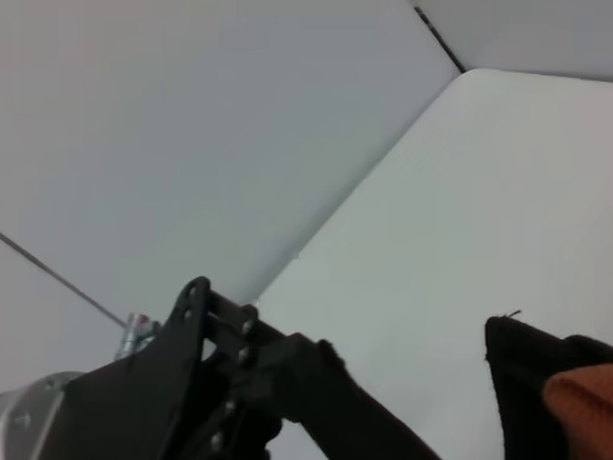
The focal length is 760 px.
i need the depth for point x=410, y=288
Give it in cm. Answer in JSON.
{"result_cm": 58.0}
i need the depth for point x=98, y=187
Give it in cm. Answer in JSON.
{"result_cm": 66.3}
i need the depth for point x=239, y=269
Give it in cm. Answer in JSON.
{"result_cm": 74.2}
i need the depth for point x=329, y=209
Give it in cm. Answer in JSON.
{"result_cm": 76.8}
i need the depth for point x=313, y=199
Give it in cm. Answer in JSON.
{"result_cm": 75.6}
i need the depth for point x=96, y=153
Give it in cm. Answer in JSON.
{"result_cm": 65.5}
